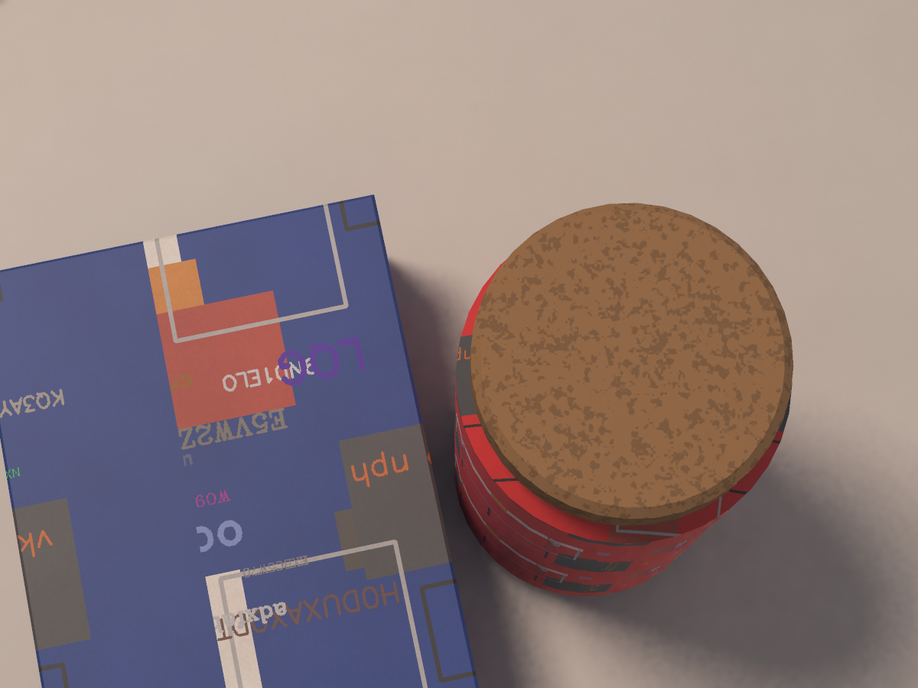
For this image, determine the depth of the jar at 616,395. [cm] 39.0 centimeters.
Tell me if the spot at pixel 651,328 is nearer to the camera than 20 centimeters. (Y/N) N.
The spot at pixel 511,438 and the spot at pixel 76,296: which one is nearer to the camera? The spot at pixel 511,438.
Estimate the distance from the camera to the spot at pixel 145,266. [cm] 48.9 centimeters.
Estimate the distance from the camera to the spot at pixel 206,557. [cm] 47.4 centimeters.
Camera distance of the spot at pixel 97,317? [cm] 48.6 centimeters.
Measure how far the spot at pixel 55,485 and the jar at 616,395 are from each other. [cm] 15.7 centimeters.
Report the depth value at the spot at pixel 55,485. [cm] 47.7 centimeters.
